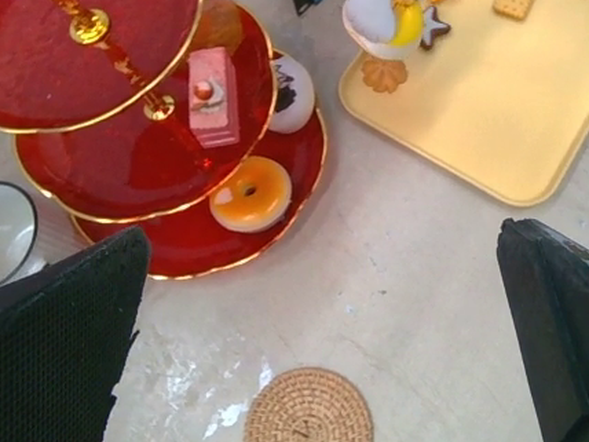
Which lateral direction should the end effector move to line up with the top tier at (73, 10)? Left.
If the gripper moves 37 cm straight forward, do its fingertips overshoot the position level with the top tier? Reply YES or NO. YES.
